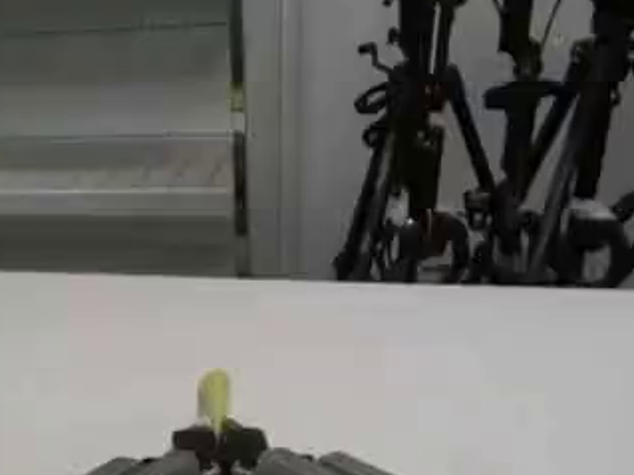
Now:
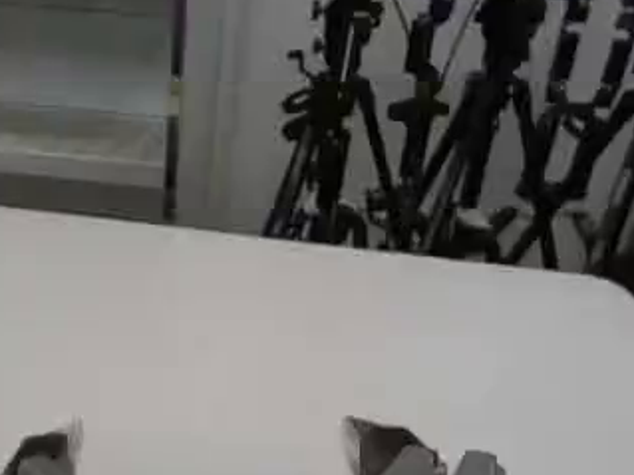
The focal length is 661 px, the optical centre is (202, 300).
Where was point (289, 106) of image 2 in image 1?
[363, 105]
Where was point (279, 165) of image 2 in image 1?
[357, 174]
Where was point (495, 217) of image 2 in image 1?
[619, 205]
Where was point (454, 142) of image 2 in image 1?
[561, 126]
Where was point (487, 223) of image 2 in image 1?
[610, 213]
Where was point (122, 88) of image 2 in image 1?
[177, 108]
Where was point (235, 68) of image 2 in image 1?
[297, 71]
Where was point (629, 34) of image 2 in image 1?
out of view
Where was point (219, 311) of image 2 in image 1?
[338, 400]
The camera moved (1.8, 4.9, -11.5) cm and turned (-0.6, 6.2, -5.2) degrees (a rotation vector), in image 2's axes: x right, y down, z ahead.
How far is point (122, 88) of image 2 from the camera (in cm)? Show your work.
Match in image 1: (177, 108)
Lens distortion: small
Without the rotation = (177, 108) rotated by (0.6, -6.2, 5.2) degrees = (123, 94)
Shift in y = 94 - 88 = 6 px, too small to triangulate
Depth by eye ≈ 139.4 cm
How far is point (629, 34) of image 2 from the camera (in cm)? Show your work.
Match in image 1: out of view, so can't triangulate
Depth by eye ≈ 120.2 cm
